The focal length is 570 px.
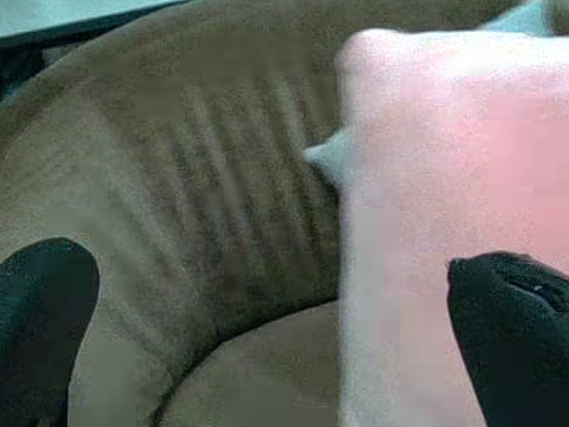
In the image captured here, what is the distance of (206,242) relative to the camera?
0.634m

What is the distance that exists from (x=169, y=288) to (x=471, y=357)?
540mm

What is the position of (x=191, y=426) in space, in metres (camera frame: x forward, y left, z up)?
(0.588, 0.099, -0.228)

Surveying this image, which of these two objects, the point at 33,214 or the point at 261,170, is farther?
the point at 261,170

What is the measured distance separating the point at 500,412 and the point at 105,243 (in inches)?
20.07

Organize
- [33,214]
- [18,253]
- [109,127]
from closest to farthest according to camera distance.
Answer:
1. [18,253]
2. [33,214]
3. [109,127]

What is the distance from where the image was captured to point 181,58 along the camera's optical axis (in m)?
0.628

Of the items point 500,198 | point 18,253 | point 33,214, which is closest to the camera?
point 18,253

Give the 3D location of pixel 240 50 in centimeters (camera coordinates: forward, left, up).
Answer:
(64.5, 5.0, 18.5)

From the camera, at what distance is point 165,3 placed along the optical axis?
2.438 feet

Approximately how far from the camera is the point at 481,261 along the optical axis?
0.311 feet

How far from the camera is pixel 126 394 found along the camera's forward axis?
544 millimetres

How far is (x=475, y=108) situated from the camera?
338 mm

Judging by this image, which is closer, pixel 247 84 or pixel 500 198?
pixel 500 198

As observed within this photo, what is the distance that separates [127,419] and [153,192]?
23.5 centimetres

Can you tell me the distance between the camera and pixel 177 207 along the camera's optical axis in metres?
0.614

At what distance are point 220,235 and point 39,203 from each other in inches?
8.11

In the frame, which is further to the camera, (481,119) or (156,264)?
(156,264)

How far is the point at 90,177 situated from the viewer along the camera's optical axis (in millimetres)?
557

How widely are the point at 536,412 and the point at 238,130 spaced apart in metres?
0.577

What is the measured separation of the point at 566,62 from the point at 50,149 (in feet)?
1.451

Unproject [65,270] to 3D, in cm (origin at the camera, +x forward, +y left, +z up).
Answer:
(8.3, 3.4, -0.9)

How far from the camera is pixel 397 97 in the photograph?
36.7cm
